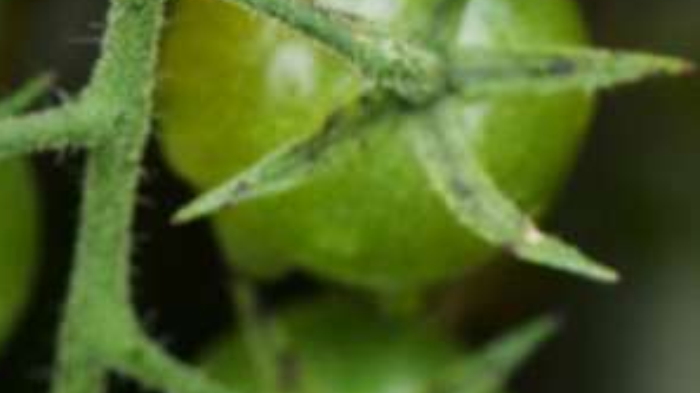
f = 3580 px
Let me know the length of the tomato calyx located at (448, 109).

About 2.9 centimetres.

